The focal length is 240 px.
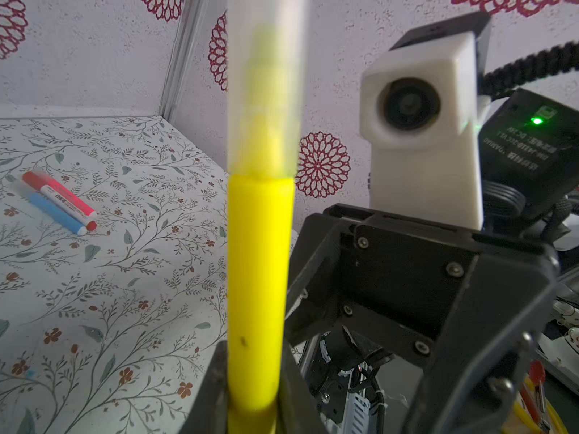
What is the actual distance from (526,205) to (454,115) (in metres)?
0.100

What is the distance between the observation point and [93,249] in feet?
1.123

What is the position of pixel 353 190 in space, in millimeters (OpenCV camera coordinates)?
(164, -67, 676)

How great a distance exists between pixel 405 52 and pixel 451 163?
0.154 ft

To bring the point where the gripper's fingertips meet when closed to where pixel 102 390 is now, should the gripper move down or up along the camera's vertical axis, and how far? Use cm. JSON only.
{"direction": "down", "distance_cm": 13.4}

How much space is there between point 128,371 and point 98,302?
0.318ft

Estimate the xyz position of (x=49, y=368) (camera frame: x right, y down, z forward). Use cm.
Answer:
(-26.2, 15.6, 23.2)

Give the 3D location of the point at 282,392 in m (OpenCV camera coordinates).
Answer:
(-0.002, 0.048, 0.071)

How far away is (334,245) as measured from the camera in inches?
5.67

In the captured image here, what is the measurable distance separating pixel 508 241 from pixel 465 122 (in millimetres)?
52

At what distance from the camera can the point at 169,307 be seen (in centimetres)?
35.4

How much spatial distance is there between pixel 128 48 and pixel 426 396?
2.707 feet

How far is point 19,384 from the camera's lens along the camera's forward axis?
0.693ft

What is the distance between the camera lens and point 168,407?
0.903 ft

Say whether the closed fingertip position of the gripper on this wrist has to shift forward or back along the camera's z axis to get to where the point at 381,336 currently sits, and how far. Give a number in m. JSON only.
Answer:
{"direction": "forward", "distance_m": 0.053}

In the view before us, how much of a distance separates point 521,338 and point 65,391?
1.211 feet

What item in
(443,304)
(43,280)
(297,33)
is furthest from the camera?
(43,280)

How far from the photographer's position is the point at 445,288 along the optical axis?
0.121 metres

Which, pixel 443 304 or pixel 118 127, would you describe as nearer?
pixel 443 304

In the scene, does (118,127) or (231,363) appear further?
(118,127)

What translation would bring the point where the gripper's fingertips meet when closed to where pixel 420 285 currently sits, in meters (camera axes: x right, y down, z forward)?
(0.076, -0.019, 0.035)

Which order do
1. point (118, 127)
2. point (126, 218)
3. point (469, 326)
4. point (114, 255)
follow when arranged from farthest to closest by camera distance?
point (118, 127), point (126, 218), point (114, 255), point (469, 326)

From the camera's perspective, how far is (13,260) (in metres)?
0.271

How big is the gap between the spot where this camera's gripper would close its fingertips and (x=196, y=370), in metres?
0.292

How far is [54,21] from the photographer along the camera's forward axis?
1.392ft

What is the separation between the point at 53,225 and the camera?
1.081 feet

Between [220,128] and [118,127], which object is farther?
[220,128]
